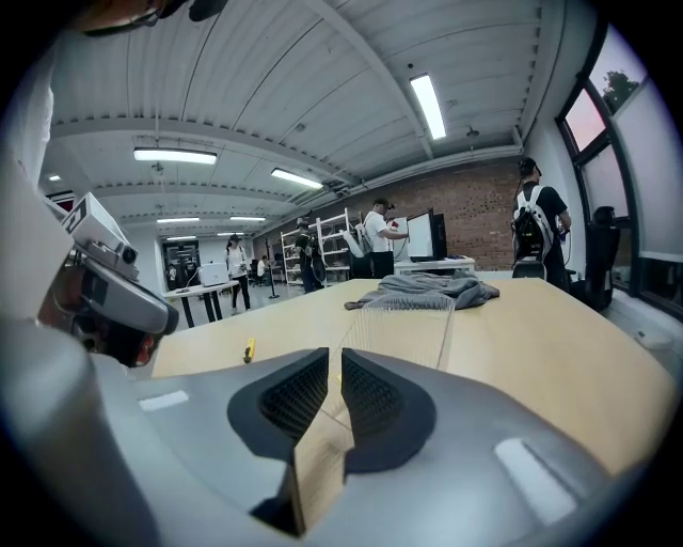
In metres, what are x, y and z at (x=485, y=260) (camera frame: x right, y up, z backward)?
(2.926, 0.234, -2.631)

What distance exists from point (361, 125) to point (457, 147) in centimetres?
211.2

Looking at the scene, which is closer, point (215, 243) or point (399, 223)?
point (399, 223)

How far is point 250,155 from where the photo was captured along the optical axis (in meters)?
2.366

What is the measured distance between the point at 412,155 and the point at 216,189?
464.3cm

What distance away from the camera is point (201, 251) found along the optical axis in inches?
186.43

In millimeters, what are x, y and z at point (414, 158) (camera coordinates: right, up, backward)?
(1670, 2569, -3036)

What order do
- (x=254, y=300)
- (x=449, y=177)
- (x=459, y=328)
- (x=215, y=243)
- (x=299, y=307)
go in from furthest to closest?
(x=215, y=243) > (x=254, y=300) > (x=449, y=177) > (x=299, y=307) > (x=459, y=328)

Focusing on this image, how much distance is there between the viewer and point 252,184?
3.482 metres

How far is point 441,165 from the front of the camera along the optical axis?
2641mm

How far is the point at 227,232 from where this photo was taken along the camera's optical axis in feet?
16.244

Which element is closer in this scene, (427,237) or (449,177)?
(427,237)

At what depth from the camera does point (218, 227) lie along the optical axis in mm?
4813

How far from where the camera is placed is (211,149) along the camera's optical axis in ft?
6.087

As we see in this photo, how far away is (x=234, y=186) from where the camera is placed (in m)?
3.356

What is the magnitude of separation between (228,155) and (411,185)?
384.9 centimetres

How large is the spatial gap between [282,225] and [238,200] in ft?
5.339

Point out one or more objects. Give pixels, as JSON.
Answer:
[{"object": "box", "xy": [395, 326]}]
